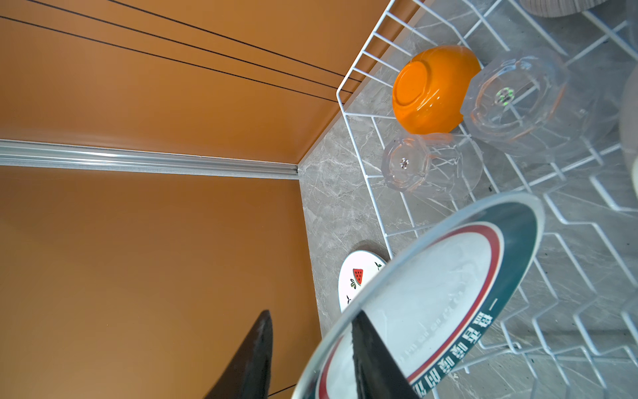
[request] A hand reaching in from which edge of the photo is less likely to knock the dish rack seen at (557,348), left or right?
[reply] Left.
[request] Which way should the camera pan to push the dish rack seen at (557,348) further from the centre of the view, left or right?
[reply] Left.
